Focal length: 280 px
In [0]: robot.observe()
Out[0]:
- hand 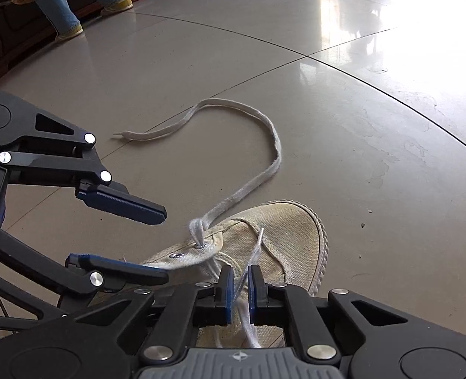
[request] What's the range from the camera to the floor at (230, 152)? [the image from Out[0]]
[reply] 31.1 centimeters
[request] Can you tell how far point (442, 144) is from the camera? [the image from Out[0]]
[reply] 27.6 centimeters
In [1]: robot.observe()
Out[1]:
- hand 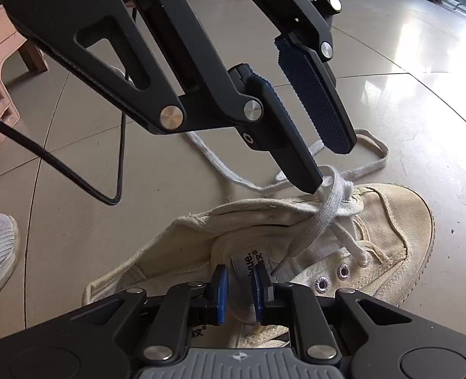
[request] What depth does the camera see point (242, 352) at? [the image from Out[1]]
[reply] 5.6 centimeters
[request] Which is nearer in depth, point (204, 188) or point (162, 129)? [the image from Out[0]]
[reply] Point (204, 188)
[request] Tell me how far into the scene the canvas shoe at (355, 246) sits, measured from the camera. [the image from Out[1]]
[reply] 15.4 centimeters
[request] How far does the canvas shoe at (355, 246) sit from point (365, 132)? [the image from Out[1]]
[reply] 18.6 centimeters
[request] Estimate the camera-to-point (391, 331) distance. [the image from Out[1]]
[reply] 5.7 centimeters
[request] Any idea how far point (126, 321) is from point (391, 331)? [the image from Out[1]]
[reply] 7.1 centimeters
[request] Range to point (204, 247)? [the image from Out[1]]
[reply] 16.5 centimeters
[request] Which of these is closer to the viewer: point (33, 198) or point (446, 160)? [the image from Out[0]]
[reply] Point (446, 160)
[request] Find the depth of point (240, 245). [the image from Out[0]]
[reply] 18.2 centimeters
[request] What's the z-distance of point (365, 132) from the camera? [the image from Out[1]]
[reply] 29.1 centimeters
